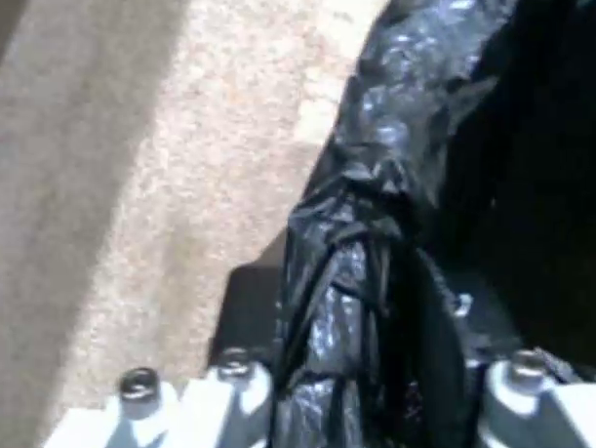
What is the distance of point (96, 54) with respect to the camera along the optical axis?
1.483ft

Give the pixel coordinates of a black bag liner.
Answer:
(368, 238)

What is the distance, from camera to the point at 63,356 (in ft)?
1.162

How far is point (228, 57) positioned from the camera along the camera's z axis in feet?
1.476

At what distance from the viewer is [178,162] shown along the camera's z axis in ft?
1.351

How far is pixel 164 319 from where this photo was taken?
36.4 cm

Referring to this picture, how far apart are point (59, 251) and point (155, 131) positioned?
108 mm

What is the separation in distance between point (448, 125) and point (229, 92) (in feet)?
1.092

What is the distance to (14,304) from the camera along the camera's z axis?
36.8cm

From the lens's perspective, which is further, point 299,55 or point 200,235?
point 299,55

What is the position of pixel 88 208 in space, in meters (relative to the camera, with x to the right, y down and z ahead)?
(-0.172, -0.009, 0.397)

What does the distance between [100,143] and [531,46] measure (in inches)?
14.15

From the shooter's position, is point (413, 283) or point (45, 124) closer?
point (413, 283)

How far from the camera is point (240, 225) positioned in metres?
0.390

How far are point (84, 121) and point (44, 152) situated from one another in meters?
0.038

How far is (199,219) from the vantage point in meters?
0.393

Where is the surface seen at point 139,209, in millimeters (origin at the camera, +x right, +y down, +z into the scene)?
(-130, -8, 397)

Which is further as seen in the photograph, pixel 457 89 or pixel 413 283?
pixel 457 89
